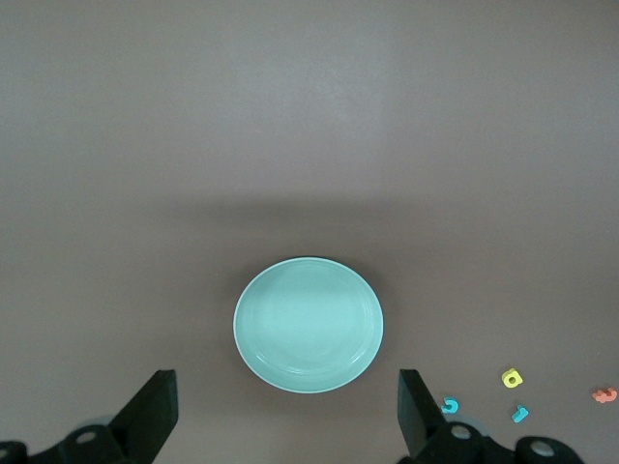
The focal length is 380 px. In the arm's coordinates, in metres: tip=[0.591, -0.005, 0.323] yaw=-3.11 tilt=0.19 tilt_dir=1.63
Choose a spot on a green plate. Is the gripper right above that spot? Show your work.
Green plate: at (308, 316)
Spot straight below the gripper: (302, 215)
Error right in the picture ~ 0.004 m
Error up in the picture ~ -0.141 m
Picture right, in the arm's axes = (cos(yaw), sin(yaw)) = (cos(-3.11), sin(-3.11)) = (-1.000, -0.032)
Picture up, in the arm's axes = (-sin(yaw), cos(yaw)) = (0.032, -1.000)
Move = error right * picture right + error up * picture up = 0.004 * (-1.000, -0.032) + (-0.141) * (0.032, -1.000) = (-0.009, 0.141) m
New position = tip + move = (0.591, -0.005) + (-0.009, 0.141) = (0.582, 0.136) m
Distance to move = sqrt((-0.009)**2 + 0.141**2) = 0.141 m
Lined up (within 0.02 m)? 0.141 >= 0.02, so no
